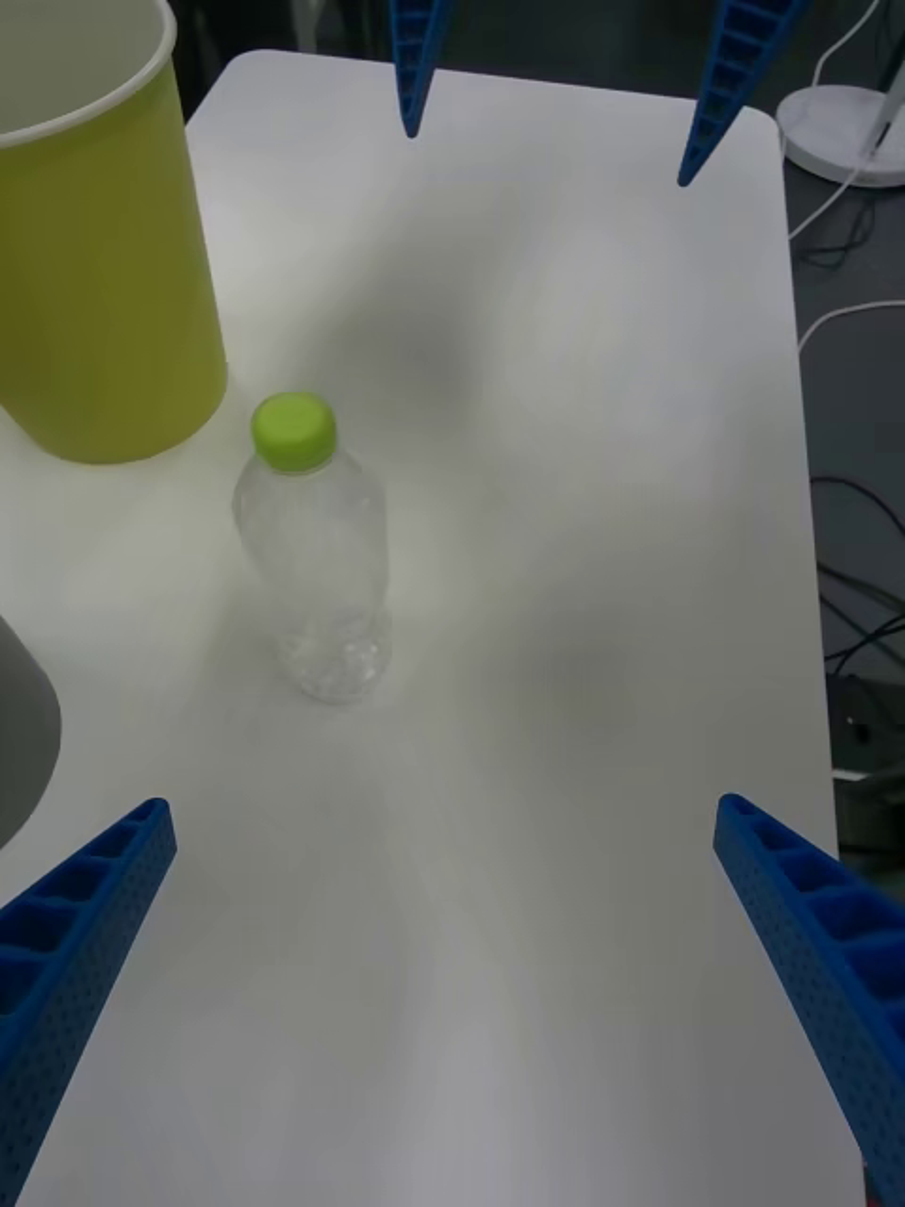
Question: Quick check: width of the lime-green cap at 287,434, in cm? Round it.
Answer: 3

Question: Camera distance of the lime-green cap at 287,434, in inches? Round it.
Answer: 11

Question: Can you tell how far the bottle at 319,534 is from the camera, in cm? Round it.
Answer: 30

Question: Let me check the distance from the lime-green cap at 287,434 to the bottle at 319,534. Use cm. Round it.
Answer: 4

